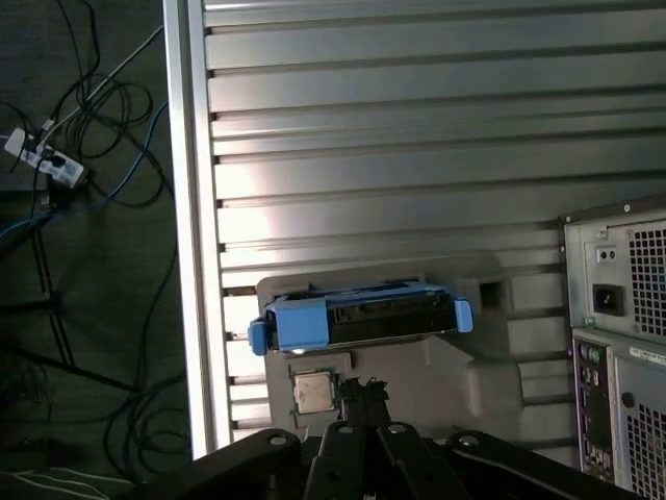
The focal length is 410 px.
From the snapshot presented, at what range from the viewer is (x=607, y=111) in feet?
1.24

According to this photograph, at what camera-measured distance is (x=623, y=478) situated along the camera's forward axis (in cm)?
30.8

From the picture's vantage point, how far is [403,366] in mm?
363

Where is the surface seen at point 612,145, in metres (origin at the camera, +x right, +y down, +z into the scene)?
(0.259, -0.102, 0.377)

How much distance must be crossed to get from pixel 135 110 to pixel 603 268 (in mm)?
1226

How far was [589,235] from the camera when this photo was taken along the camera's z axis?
351 mm

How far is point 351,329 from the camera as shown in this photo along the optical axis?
215mm

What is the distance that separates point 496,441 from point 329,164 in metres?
0.30

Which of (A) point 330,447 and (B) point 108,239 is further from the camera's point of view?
(B) point 108,239

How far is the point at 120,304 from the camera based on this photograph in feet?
3.80

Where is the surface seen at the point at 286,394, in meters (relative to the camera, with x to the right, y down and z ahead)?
(-0.040, 0.120, 0.356)

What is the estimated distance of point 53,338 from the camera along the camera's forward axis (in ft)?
3.74

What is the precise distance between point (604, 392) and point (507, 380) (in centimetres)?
15.6

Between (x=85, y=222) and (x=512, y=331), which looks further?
(x=85, y=222)

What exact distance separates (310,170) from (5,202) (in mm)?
1144

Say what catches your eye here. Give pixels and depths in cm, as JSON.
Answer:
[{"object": "processor chip", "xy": [313, 391], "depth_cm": 34.8}, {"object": "disk", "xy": [359, 322], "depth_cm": 21.6}, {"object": "grey fixture", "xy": [468, 376], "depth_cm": 22.9}]

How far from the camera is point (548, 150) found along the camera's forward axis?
37.5 cm

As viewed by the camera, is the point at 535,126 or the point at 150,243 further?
the point at 150,243
